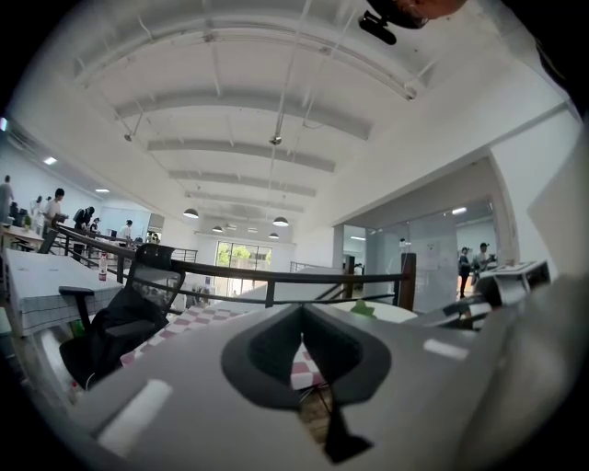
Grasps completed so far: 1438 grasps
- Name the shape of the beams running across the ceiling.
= Curved, like shallow arches
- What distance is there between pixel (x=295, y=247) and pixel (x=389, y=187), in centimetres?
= 491
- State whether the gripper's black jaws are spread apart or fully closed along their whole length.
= Spread apart, with a gap between them
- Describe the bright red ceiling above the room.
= The ceiling is white, not red.
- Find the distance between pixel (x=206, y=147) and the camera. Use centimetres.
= 284
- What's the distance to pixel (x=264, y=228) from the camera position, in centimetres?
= 602
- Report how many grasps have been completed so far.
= 1438 grasps
